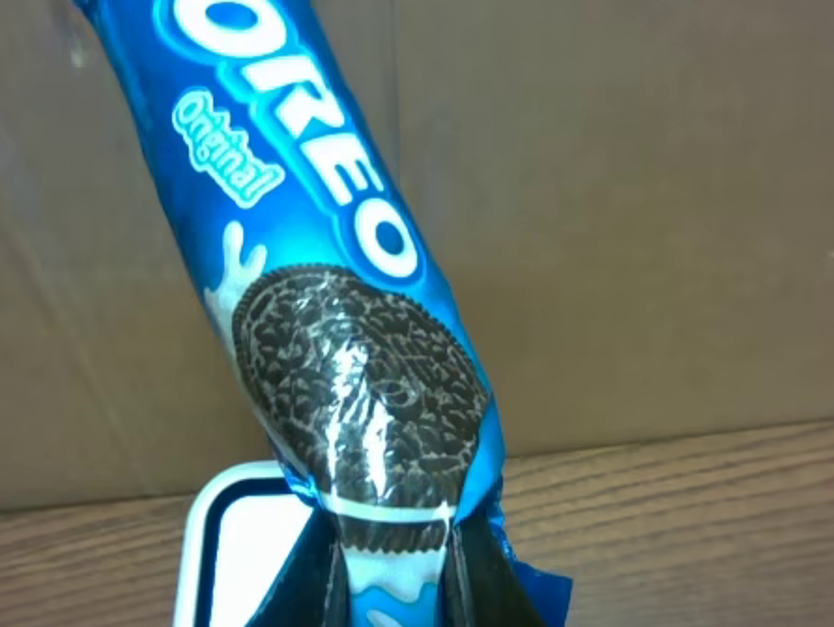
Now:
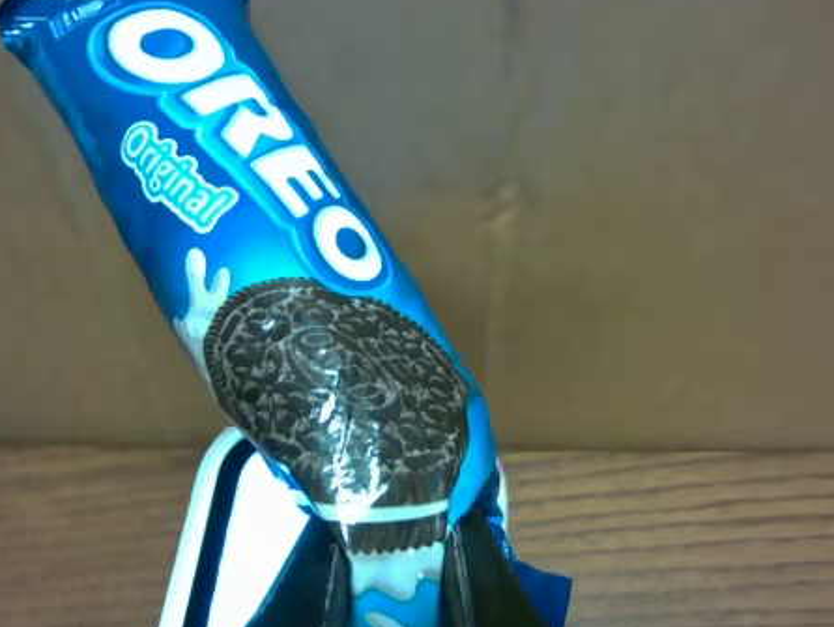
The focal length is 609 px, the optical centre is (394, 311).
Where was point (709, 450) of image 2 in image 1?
[602, 447]
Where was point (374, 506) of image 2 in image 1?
moved
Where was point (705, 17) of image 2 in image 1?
[539, 138]
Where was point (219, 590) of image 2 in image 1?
[213, 613]
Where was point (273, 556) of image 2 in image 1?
[255, 578]
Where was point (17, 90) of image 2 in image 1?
[8, 229]
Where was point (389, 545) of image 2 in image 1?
on the gripper
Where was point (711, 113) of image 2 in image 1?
[556, 200]
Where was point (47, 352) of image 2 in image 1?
[35, 429]
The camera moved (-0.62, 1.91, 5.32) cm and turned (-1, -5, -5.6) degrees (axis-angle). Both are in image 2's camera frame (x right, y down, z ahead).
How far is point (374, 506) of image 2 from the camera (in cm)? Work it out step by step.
In image 1: it moved, so can't triangulate
Estimated depth ≈ 8.1 cm
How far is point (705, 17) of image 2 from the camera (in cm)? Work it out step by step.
In image 1: (539, 138)
Lens distortion: small
Without the rotation = (539, 138) rotated by (1, 5, 5.6) degrees = (615, 140)
Shift in y = 140 - 17 = 123 px
Pixels from centre = 140 - 311 = -171 px
Depth = (focal length · move down - pixels from centre · move ahead) / shift = (609 · 1.91 - (-171) · 5.32) / 123 = (1163.19 - (-909.72)) / 123 = 2072.91 / 123 = 16.9 cm
